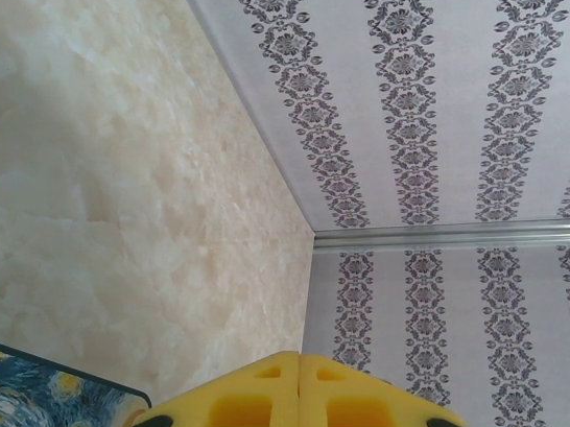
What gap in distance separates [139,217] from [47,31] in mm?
141

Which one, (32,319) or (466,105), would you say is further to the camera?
(466,105)

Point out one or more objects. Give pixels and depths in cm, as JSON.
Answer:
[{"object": "blue-and-yellow tin box", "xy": [21, 409], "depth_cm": 15.2}]

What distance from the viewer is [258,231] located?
1.822 feet

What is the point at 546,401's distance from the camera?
61.1 centimetres

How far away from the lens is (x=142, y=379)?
32.3 centimetres

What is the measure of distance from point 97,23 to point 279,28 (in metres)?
0.235

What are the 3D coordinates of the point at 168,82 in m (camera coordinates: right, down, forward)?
(-0.107, -0.120, 0.384)

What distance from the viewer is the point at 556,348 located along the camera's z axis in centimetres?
64.4

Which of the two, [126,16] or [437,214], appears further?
[437,214]

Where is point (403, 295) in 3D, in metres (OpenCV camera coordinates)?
(0.226, 0.157, 0.773)

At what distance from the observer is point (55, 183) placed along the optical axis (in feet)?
0.859

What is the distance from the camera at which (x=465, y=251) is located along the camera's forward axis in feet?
2.554

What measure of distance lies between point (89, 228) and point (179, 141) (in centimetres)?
13.7

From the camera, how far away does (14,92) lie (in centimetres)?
24.0

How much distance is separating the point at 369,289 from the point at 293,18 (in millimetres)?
522

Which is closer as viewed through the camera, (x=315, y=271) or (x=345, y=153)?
(x=345, y=153)

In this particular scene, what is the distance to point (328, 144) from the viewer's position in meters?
0.644
